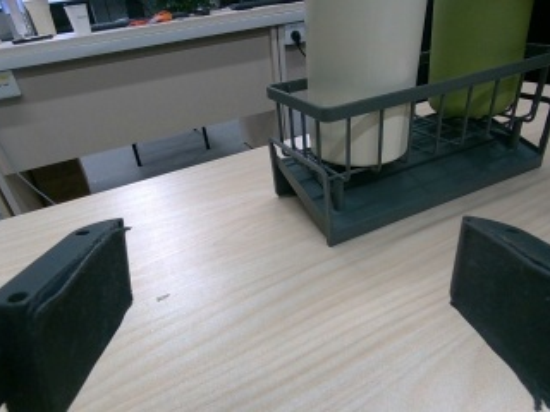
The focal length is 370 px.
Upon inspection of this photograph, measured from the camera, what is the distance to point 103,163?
6.995 ft

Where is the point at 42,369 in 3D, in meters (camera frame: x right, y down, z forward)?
(-0.037, 0.026, 0.058)

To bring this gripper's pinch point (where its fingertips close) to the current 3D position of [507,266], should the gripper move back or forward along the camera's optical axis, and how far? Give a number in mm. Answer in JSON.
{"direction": "back", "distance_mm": 34}

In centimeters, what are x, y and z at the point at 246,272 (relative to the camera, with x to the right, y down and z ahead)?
(-2.1, 4.7, 26.8)

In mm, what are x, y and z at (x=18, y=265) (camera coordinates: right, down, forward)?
(-215, 50, 301)

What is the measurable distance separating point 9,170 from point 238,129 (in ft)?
4.49

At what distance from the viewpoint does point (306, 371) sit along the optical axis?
0.635 ft

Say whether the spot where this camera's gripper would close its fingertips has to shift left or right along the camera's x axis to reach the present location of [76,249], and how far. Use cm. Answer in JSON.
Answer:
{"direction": "left", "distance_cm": 4.5}

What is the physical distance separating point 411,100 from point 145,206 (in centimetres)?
26.0

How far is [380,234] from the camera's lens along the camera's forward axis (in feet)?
0.96

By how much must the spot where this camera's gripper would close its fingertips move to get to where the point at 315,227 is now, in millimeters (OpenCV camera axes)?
(28, 10, 195)

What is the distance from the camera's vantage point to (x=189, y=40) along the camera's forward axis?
1.38 m

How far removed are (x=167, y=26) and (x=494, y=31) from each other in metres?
1.29

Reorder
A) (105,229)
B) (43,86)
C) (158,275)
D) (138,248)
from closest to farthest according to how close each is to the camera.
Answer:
(105,229), (158,275), (138,248), (43,86)

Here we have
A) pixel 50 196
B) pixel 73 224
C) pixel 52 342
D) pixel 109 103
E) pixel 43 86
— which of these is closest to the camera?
pixel 52 342

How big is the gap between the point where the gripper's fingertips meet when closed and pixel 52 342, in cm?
7.0

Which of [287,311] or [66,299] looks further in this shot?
[287,311]

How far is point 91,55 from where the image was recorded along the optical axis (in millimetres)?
1250

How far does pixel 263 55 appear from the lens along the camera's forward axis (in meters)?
1.54

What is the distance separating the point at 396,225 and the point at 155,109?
133.6 centimetres

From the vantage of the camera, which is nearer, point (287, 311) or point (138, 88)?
point (287, 311)

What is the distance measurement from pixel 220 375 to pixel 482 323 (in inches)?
5.74

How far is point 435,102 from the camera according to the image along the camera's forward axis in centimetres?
33.2

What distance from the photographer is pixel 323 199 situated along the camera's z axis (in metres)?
0.29

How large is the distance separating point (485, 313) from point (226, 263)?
0.21 metres

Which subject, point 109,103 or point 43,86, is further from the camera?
point 109,103

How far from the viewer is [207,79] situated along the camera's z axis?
58.14 inches
